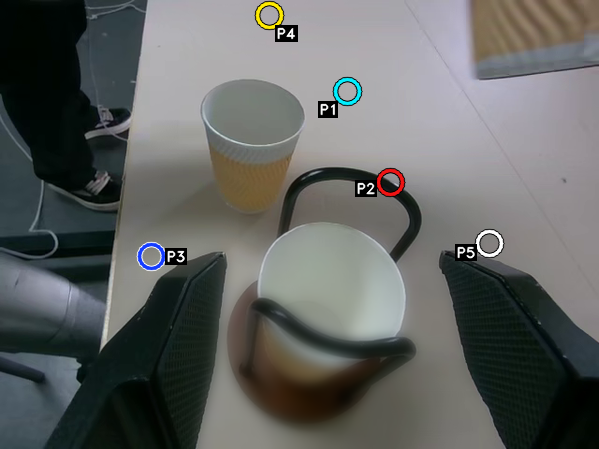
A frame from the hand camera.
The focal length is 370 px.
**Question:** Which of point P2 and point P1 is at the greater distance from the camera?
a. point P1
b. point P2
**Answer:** a

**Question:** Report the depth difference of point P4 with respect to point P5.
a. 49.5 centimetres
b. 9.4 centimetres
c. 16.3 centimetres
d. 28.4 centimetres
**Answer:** c

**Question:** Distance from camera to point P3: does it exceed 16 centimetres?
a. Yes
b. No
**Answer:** a

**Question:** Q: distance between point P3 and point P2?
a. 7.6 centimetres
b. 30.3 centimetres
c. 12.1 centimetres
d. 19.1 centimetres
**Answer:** d

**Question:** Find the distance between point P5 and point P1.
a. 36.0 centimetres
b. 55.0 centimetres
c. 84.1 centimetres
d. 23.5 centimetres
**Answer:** d

